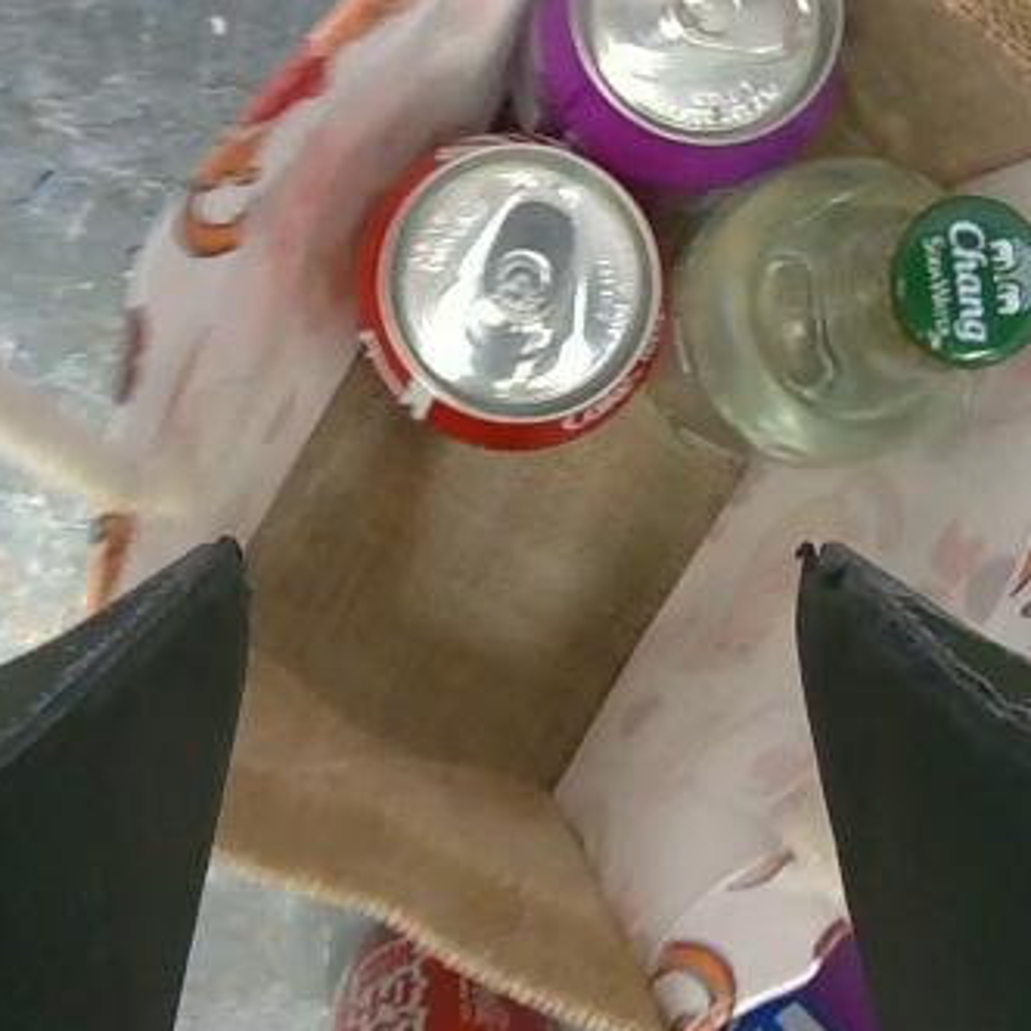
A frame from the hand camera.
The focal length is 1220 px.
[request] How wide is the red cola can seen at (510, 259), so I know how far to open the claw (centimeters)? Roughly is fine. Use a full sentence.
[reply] The span of the red cola can seen at (510, 259) from edge to edge is 6 cm.
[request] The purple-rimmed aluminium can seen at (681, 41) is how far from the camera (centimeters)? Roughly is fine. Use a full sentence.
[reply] The camera's distance to the purple-rimmed aluminium can seen at (681, 41) comes out to 24 cm.
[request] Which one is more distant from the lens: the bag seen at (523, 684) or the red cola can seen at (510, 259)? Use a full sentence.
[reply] Of the bag seen at (523, 684) and the red cola can seen at (510, 259), the more distant from the viewpoint is the bag.
